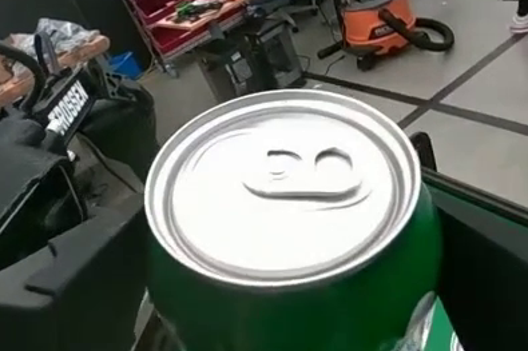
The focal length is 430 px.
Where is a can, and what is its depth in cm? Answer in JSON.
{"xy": [296, 247], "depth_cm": 7.8}
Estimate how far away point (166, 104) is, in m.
3.903
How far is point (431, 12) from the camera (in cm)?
334.7
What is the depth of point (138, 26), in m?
4.334
